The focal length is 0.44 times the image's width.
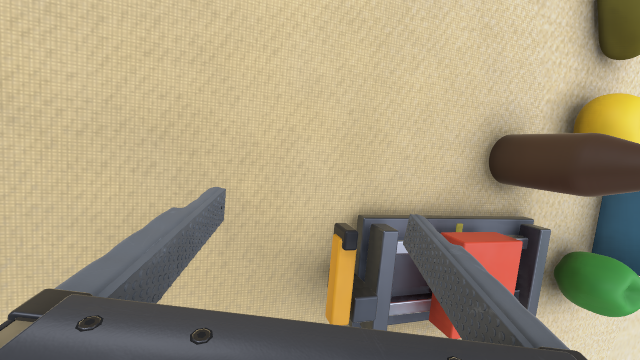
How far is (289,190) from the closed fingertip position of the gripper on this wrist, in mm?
58

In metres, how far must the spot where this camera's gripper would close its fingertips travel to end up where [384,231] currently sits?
0.071

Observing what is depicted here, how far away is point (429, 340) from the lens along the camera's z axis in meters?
0.073

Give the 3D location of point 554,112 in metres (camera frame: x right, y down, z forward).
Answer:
(0.278, -0.080, 0.346)

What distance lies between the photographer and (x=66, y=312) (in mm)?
65

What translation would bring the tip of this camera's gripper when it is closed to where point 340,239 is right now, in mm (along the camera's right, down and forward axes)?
(16, 14, -11)

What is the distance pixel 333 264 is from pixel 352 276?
15mm

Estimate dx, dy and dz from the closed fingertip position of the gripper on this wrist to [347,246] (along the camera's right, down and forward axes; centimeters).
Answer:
(2.0, 1.8, -1.5)

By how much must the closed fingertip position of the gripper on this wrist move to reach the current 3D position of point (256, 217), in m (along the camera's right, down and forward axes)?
(-0.052, 0.006, 0.043)

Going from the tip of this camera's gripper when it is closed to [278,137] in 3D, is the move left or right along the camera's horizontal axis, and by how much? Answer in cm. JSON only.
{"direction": "left", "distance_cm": 3.3}

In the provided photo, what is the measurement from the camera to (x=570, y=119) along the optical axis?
35.6 centimetres

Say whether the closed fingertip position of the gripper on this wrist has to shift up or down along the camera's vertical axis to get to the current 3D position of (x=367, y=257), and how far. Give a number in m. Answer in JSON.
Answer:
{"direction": "down", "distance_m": 0.045}

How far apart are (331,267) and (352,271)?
1.5cm

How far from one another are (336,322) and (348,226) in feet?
0.219

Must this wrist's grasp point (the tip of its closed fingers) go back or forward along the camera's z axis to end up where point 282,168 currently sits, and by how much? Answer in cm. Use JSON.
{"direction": "forward", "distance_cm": 4.5}

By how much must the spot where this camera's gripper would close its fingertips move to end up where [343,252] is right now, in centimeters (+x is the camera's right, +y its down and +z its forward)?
(1.8, 2.3, -1.1)

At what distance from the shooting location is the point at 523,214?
0.352 metres

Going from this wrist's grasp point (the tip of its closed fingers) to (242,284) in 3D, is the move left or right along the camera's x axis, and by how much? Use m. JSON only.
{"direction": "left", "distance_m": 0.065}

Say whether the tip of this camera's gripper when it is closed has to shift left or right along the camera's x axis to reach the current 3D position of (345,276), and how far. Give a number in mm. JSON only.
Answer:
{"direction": "right", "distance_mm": 20}

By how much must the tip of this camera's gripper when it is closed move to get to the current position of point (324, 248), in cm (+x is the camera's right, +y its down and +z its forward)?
(0.6, 3.8, 6.8)
